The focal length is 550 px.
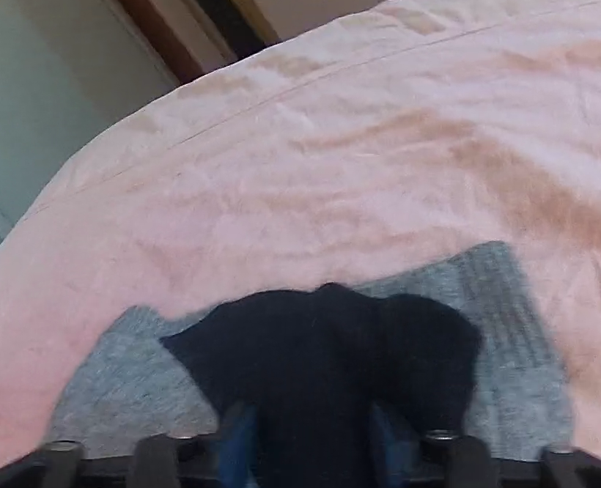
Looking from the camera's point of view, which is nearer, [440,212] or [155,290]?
[440,212]

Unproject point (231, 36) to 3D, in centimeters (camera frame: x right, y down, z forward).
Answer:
(-15.5, -46.2, 115.1)

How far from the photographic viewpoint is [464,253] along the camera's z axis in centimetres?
19.2

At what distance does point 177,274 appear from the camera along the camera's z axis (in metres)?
0.312

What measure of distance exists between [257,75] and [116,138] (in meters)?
0.227

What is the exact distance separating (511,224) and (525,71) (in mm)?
115

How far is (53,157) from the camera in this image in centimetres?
107.8

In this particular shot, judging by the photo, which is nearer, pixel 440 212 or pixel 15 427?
pixel 440 212

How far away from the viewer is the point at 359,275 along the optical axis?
224mm

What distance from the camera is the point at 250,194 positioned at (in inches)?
13.00

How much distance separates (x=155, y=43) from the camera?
4.668 ft

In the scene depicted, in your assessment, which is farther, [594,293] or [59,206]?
[59,206]

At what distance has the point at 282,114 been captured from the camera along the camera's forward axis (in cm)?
39.6

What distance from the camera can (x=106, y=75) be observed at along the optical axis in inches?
50.23

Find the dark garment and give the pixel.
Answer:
(327, 353)

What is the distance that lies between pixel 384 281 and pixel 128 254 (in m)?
0.227

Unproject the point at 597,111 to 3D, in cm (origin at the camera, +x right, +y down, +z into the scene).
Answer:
(13.0, -6.1, 21.2)

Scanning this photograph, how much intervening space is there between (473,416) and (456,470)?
47mm
